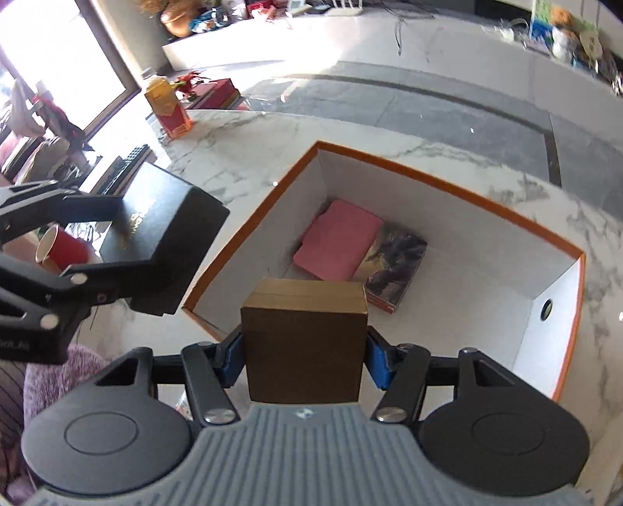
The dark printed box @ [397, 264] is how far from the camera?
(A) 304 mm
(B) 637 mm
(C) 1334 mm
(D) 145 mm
A

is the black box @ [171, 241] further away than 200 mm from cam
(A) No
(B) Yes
A

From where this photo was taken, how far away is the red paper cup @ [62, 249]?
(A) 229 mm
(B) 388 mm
B

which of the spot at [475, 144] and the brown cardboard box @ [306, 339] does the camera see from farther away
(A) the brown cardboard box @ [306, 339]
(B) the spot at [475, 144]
B

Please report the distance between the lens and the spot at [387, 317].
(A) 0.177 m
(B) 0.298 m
B

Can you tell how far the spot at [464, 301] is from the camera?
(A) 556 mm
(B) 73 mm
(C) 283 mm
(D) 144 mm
C

